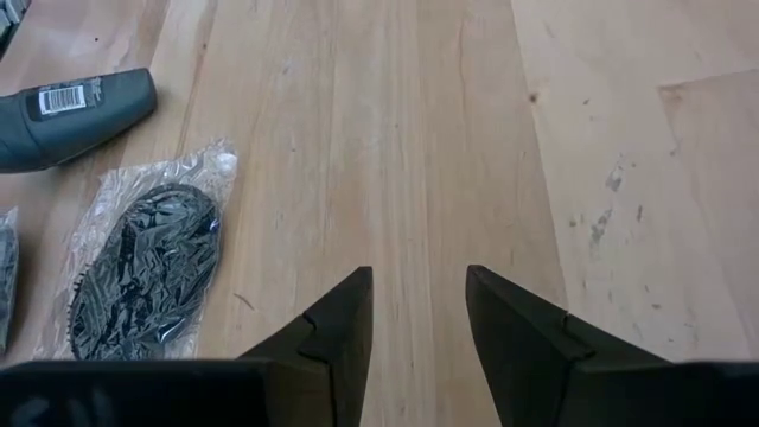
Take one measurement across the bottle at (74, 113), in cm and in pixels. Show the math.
Actual size ≈ 4.2 cm
Edge pixels: (68, 82), (82, 154)
Size in the image = √((82 − 68)² + (154 − 82)²) = 73 px
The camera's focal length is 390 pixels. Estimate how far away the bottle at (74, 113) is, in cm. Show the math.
Distance = focal length × actual size ÷ size in the image = 390 × 4.2 ÷ 73 = 22.4 cm
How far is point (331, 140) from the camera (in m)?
0.191
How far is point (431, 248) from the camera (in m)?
0.154
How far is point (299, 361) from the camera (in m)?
0.057
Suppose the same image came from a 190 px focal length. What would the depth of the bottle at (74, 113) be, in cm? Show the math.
Distance = focal length × actual size ÷ size in the image = 190 × 4.2 ÷ 73 = 10.9 cm
